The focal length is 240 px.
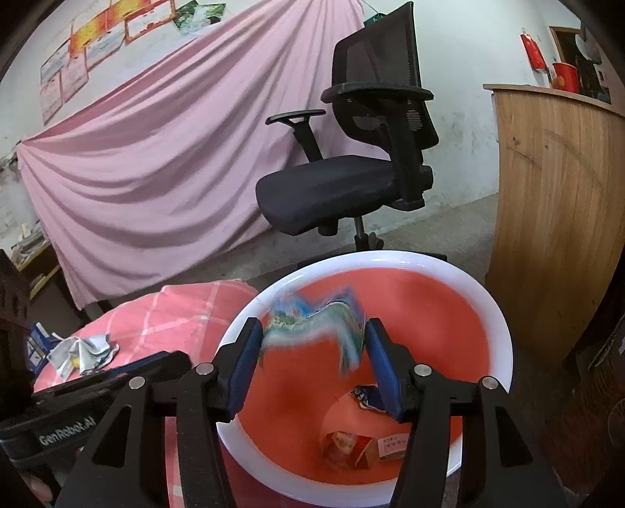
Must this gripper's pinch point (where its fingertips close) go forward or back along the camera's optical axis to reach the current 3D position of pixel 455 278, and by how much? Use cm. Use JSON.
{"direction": "forward", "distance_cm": 9.2}

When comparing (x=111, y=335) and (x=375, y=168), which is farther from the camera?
(x=375, y=168)

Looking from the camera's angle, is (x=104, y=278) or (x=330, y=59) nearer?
(x=330, y=59)

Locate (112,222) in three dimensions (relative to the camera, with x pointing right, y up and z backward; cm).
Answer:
(-90.8, 17.7, -81.7)

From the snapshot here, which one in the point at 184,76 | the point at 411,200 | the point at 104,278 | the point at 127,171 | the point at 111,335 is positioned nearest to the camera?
the point at 111,335

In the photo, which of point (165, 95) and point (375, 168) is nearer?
point (375, 168)

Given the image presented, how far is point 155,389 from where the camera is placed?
0.062m

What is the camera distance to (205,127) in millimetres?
790

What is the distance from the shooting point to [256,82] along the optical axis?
2.486ft

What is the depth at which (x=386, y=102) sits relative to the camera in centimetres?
34.8

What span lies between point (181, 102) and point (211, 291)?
893 millimetres

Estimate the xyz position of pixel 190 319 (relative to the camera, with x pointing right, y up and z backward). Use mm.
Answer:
(-148, -73, -264)

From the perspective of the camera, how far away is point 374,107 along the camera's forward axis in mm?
354

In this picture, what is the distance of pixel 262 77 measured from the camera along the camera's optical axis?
755 mm

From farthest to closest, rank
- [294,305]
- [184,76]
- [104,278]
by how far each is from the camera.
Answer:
[104,278] > [184,76] > [294,305]

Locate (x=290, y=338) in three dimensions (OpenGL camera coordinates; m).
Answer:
(-0.009, -0.035, -0.103)

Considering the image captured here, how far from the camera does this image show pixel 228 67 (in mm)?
711

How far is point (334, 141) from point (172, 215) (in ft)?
2.511

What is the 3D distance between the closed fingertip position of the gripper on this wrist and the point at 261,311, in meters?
0.160

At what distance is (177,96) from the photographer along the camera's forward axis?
2.310 ft

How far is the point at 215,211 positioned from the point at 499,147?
1.026 m

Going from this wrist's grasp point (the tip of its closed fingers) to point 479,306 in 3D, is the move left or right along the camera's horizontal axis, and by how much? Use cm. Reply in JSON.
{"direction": "right", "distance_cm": 15.9}

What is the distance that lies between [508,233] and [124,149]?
144.5cm

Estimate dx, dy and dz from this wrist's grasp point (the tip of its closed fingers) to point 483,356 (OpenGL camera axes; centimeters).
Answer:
(14.7, -4.6, -2.5)

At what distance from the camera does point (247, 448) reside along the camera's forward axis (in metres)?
0.134

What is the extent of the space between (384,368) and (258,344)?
55 millimetres
